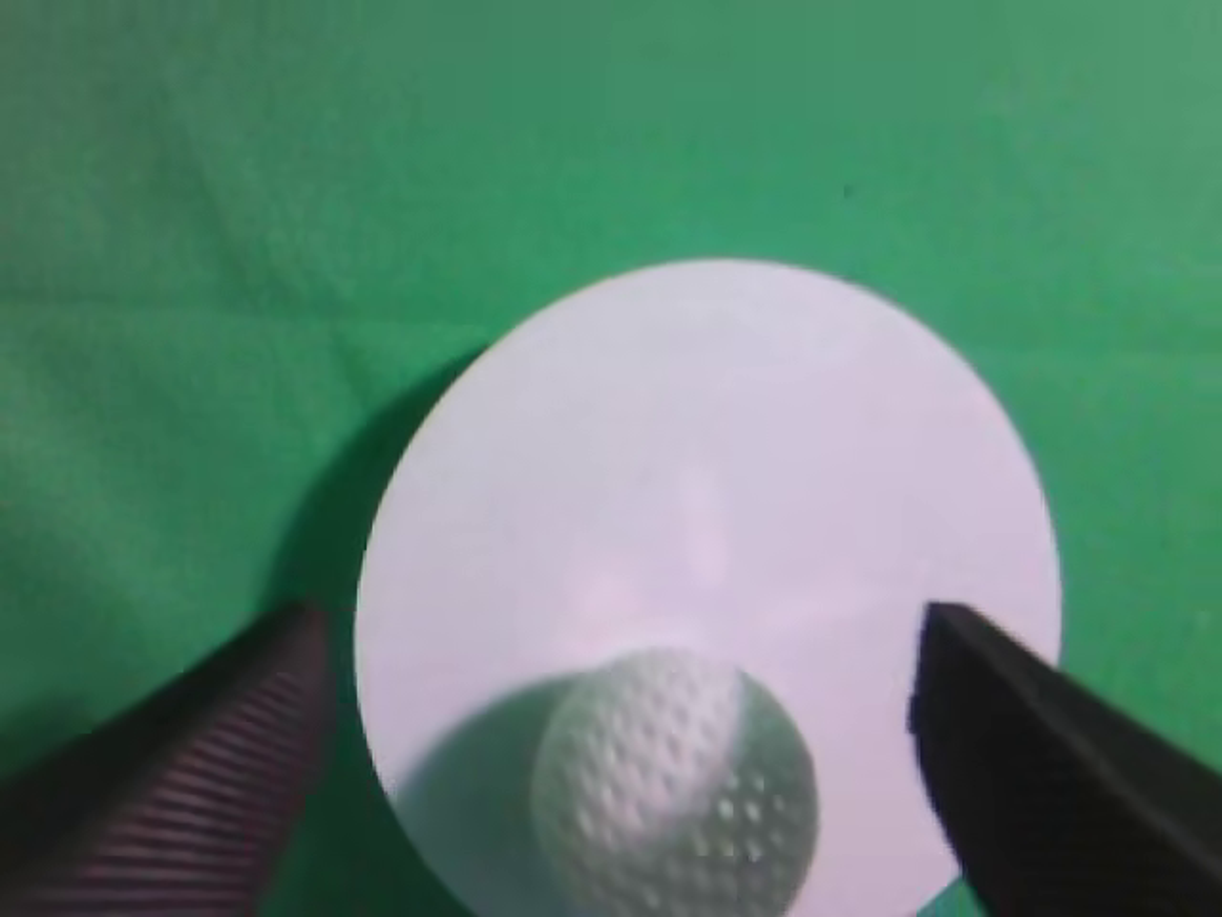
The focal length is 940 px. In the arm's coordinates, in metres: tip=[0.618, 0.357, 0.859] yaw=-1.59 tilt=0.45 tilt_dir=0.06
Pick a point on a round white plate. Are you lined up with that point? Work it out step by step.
Round white plate: at (726, 480)
Going straight down, the gripper lands at: (635, 626)
Offset right in the image ~ 0.016 m
Offset up in the image ~ 0.026 m
Image right, in the arm's axes = (cos(yaw), sin(yaw)) = (cos(-1.59), sin(-1.59)) = (-0.019, -1.000)
Image up, in the arm's axes = (-sin(yaw), cos(yaw)) = (1.000, -0.019)
Move = offset right * image right + offset up * image up = 0.016 * (-0.019, -1.000) + 0.026 * (1.000, -0.019) = (0.026, -0.016) m
Target = tip + move = (0.618, 0.357) + (0.026, -0.016) = (0.644, 0.341) m
Length of the move = sqrt(0.026**2 + (-0.016)**2) = 0.031 m
Lined up (within 0.02 m)? 0.031 >= 0.02, so no
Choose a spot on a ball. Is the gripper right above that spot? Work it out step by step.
Ball: at (674, 788)
Going straight down, the gripper lands at: (635, 626)
Offset right in the image ~ 0.006 m
Offset up in the image ~ -0.015 m
Image right, in the arm's axes = (cos(yaw), sin(yaw)) = (cos(-1.59), sin(-1.59)) = (-0.019, -1.000)
Image up, in the arm's axes = (-sin(yaw), cos(yaw)) = (1.000, -0.019)
Move = offset right * image right + offset up * image up = 0.006 * (-0.019, -1.000) + (-0.015) * (1.000, -0.019) = (-0.015, -0.006) m
Target = tip + move = (0.618, 0.357) + (-0.015, -0.006) = (0.603, 0.351) m
Length of the move = sqrt((-0.015)**2 + (-0.006)**2) = 0.016 m
Lined up (within 0.02 m)? 0.016 < 0.02, so yes
